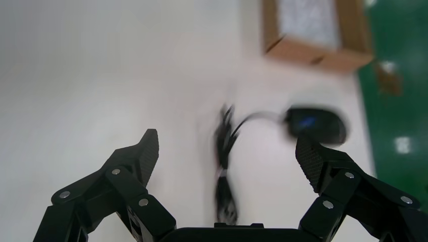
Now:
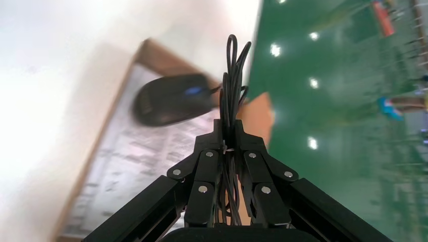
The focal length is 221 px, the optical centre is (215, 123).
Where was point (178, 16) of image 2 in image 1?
out of view
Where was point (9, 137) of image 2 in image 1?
[218, 25]
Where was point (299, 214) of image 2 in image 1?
on the gripper
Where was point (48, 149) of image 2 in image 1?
[237, 30]
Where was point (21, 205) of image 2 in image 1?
[239, 59]
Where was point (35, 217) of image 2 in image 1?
[248, 65]
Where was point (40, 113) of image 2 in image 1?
[224, 10]
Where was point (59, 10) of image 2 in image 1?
out of view
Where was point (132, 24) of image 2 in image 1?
out of view
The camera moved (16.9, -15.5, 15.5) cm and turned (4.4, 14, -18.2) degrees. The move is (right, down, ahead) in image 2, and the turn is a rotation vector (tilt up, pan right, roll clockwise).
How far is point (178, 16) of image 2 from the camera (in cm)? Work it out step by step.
Match in image 1: out of view, so can't triangulate
Depth by eye ≈ 36.5 cm
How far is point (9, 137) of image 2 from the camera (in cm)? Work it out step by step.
Match in image 1: (218, 25)
Lens distortion: small
Without the rotation = (218, 25) rotated by (-4.4, -14, 18.2) degrees = (192, 41)
Shift in x = 192 - 9 = 183 px
Pixels from centre = 192 - 215 = -23 px
Depth = (focal length * move right - pixels from centre * move ahead) / shift = (221 * 16.9 - (-23) * 15.5) / 183 = (3734.9 - (-356.5)) / 183 = 4091.4 / 183 = 22.4 cm
